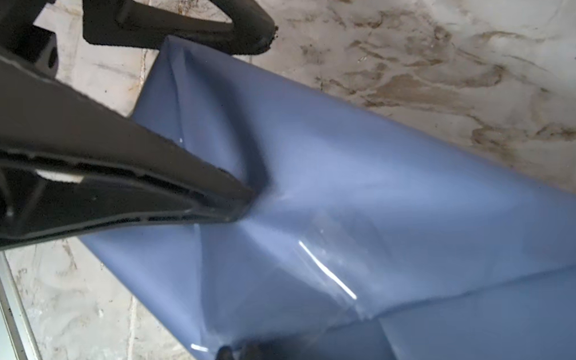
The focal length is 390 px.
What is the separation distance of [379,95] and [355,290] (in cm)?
16.5

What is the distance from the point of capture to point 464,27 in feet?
0.756

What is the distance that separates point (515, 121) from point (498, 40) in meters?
0.044

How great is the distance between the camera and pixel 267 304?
10.1 cm

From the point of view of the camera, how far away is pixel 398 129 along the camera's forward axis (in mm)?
100

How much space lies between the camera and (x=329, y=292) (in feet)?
0.318

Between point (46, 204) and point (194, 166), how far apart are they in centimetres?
4.7

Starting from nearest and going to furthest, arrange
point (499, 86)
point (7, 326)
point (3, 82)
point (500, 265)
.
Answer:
point (3, 82), point (500, 265), point (499, 86), point (7, 326)

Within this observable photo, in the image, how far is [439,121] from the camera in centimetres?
22.6

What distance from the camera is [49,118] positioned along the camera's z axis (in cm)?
6.9

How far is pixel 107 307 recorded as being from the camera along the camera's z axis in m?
0.270

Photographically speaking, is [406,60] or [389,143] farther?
[406,60]

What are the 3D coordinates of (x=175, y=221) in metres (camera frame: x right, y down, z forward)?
(-0.032, 0.011, 0.107)

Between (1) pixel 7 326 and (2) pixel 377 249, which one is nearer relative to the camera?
(2) pixel 377 249

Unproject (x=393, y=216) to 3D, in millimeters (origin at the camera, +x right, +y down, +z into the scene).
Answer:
(24, 7, 95)

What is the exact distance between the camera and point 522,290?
86mm

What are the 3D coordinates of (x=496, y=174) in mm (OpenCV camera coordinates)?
(45, -2, 91)

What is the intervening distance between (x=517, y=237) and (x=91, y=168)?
9.1 cm

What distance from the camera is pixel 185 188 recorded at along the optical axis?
0.314ft

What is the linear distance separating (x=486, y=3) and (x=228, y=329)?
22.3cm

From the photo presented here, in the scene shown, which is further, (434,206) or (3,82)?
(434,206)

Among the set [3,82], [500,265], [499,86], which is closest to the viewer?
[3,82]

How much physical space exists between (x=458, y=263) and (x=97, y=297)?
0.263m
